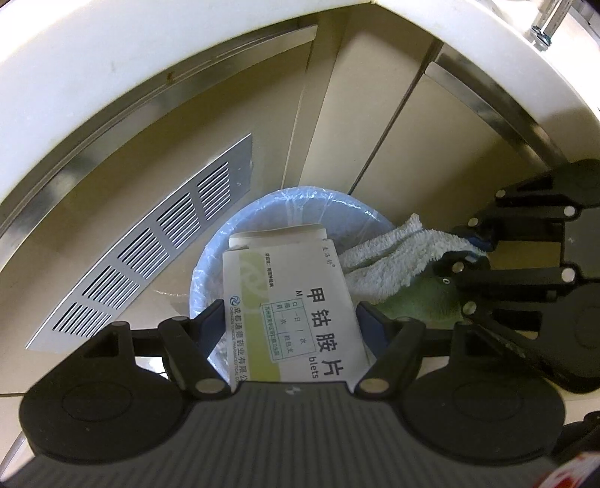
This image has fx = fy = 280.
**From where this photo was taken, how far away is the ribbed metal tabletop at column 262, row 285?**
The camera can't see the ribbed metal tabletop from here.

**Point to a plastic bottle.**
I can't find the plastic bottle in this picture.

**Point to a white curved tabletop, then give the depth in cm.**
column 113, row 75, 6.0 cm

